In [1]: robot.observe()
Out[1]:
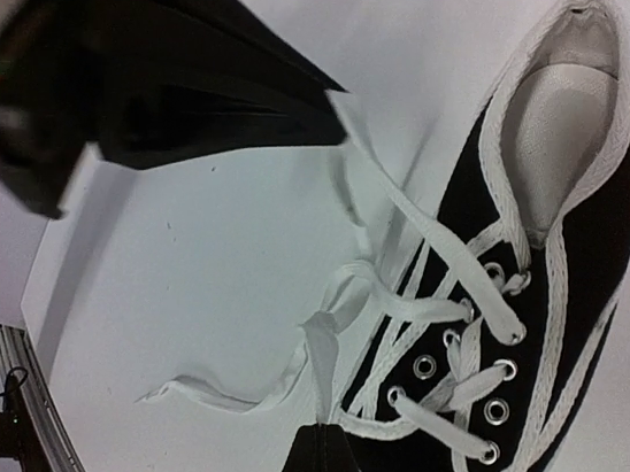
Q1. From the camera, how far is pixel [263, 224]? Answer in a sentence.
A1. The depth of pixel [263, 224] is 10.0 in.

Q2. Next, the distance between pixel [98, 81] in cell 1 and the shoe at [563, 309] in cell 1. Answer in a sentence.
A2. In the real scene, pixel [98, 81] in cell 1 and the shoe at [563, 309] in cell 1 are separated by 5.4 in, point to point.

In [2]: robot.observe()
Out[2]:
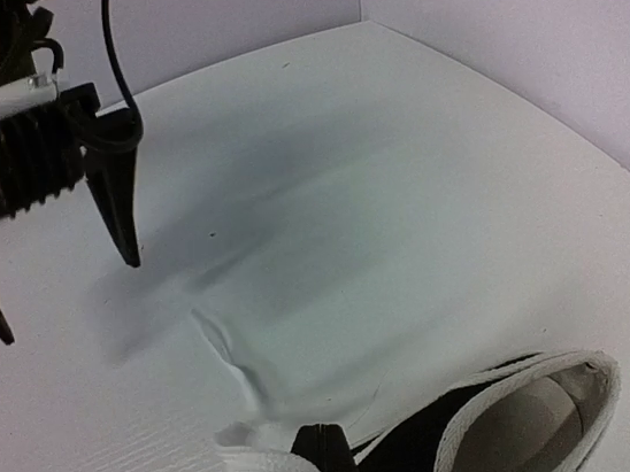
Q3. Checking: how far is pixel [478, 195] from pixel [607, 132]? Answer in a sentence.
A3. The distance from pixel [478, 195] to pixel [607, 132] is 7.5 in.

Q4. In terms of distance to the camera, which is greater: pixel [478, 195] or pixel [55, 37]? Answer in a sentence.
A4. Between pixel [478, 195] and pixel [55, 37], the object deeper in the scene is pixel [55, 37].

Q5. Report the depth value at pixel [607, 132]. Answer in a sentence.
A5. The distance between the camera and pixel [607, 132] comes out to 12.9 in.

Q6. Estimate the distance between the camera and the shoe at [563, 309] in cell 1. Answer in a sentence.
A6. In camera coordinates, the shoe at [563, 309] in cell 1 has a depth of 3.7 in.

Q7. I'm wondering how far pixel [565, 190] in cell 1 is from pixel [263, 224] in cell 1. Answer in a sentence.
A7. The segment joining pixel [263, 224] in cell 1 and pixel [565, 190] in cell 1 has a length of 7.0 in.

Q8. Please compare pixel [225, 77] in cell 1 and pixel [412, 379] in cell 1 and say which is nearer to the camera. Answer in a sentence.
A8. Out of pixel [225, 77] in cell 1 and pixel [412, 379] in cell 1, closest to the camera is pixel [225, 77] in cell 1.

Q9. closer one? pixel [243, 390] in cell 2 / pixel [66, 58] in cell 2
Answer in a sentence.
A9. Depth-wise, of pixel [243, 390] in cell 2 and pixel [66, 58] in cell 2, the nearer is pixel [243, 390] in cell 2.

